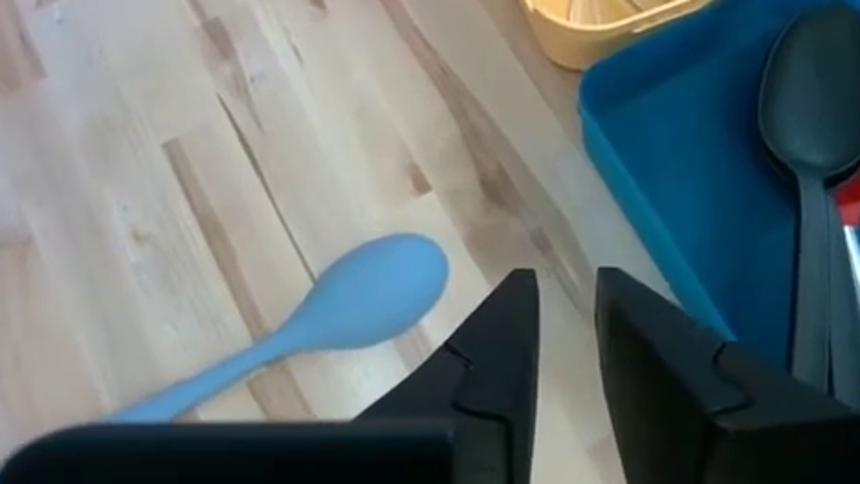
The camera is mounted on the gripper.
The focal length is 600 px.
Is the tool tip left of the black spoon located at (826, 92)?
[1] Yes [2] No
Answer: 1
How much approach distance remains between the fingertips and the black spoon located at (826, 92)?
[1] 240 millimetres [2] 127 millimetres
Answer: 1
